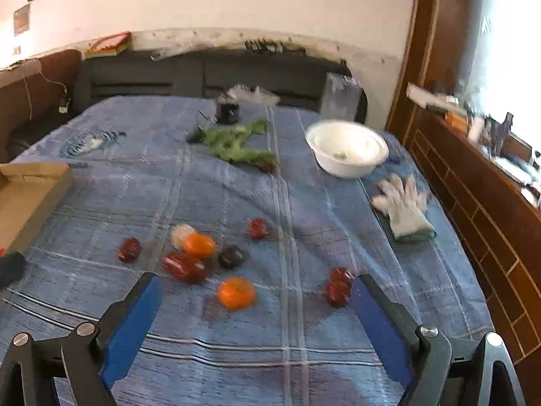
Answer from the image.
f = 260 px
Prompt: Can the hand, opened 55 millimeters, get around the orange located at (x=235, y=294)?
Response: yes

Prompt: How far back from the lens is the white plastic bowl? In millimetres, please. Reply in plain English.
Response: Close to 473 millimeters.

Prompt: What's the distance to the glove located at (x=404, y=206) from the camera position? In millimetres, please. Reply in plain English.
Response: About 341 millimeters.

